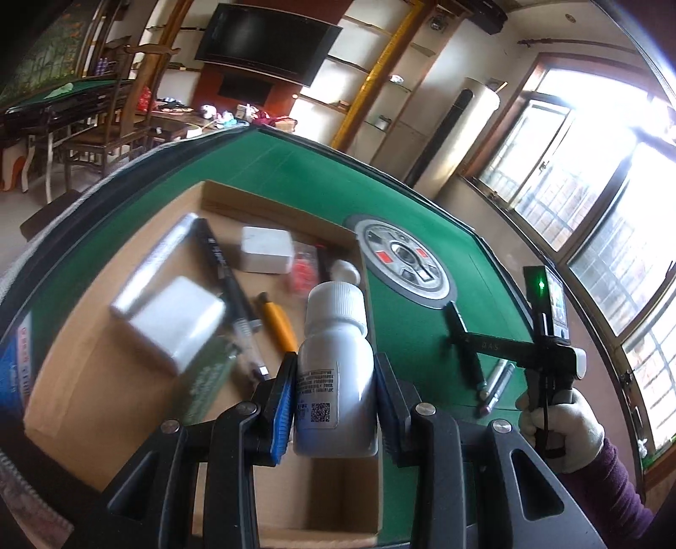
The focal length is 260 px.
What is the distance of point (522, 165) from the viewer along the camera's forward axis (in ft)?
4.721

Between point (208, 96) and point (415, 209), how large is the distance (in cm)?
246.4

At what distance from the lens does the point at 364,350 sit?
103 mm

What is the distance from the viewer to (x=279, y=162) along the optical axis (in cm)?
49.9

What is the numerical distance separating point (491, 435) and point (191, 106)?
117.92 inches

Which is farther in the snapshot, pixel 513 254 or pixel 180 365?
pixel 513 254

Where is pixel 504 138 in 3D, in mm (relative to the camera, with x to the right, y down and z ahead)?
(1505, -1351, 1635)

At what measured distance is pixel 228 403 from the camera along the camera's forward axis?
149mm

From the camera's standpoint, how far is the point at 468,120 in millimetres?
1576

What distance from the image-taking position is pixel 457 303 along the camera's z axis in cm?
41.4

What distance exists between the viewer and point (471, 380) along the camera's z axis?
0.944 feet

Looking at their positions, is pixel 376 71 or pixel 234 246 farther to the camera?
pixel 376 71

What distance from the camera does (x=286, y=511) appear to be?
11.5 centimetres

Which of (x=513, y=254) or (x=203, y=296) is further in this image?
(x=513, y=254)

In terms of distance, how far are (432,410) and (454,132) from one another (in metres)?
2.292

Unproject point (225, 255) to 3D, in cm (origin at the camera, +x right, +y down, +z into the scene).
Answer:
(-10.8, -3.6, 24.2)

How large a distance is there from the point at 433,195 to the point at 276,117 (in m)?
1.618

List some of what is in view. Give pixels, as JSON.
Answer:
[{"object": "open cardboard box", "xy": [106, 380]}]
